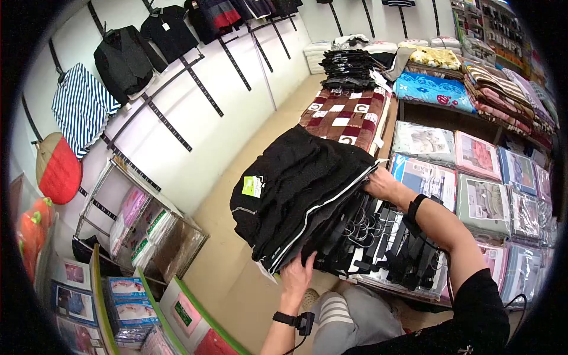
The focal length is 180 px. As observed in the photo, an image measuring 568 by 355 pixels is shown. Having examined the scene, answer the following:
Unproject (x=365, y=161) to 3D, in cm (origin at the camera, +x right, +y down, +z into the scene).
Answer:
(18.3, -3.3, 39.8)

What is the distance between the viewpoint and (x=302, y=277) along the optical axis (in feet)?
1.326

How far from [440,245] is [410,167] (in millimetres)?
567

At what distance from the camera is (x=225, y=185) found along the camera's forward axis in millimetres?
2015

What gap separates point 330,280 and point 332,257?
2.599 feet

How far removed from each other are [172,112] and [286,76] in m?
1.869

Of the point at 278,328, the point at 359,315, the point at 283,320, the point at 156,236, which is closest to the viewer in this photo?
the point at 278,328

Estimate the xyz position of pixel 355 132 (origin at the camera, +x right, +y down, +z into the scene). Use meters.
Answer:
(0.325, -0.204, 0.804)

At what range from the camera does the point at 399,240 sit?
52.5 cm

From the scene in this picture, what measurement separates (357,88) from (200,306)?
1.929 metres

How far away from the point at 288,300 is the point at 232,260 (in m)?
1.458

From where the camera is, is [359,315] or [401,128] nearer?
[359,315]

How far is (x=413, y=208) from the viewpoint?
34.4cm

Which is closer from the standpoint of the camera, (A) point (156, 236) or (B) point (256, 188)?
(B) point (256, 188)

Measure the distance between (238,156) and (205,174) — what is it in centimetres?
51.4

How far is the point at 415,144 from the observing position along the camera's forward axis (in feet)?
2.547

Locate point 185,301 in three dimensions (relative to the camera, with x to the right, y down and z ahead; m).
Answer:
(-0.813, 1.007, 1.020)

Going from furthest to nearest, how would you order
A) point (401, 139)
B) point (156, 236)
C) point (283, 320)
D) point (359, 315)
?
point (156, 236), point (401, 139), point (359, 315), point (283, 320)

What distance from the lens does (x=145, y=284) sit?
0.805m

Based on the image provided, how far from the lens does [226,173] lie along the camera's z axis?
210.4cm

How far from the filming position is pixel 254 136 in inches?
94.61

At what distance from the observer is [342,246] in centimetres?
56.3
